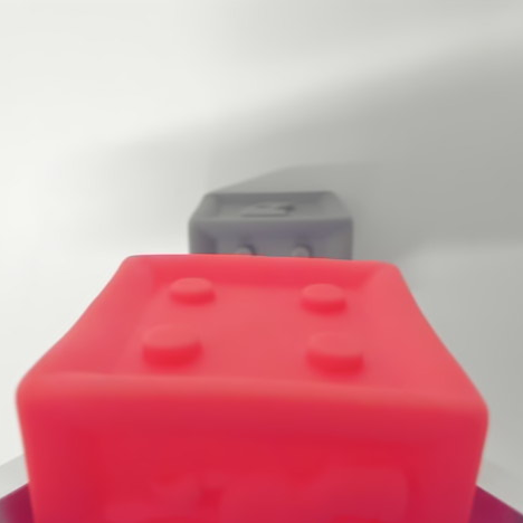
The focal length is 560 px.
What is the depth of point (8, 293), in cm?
25.0
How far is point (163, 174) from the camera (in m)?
0.235
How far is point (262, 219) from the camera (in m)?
0.186
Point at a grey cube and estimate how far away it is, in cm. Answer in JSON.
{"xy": [276, 224], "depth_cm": 18.7}
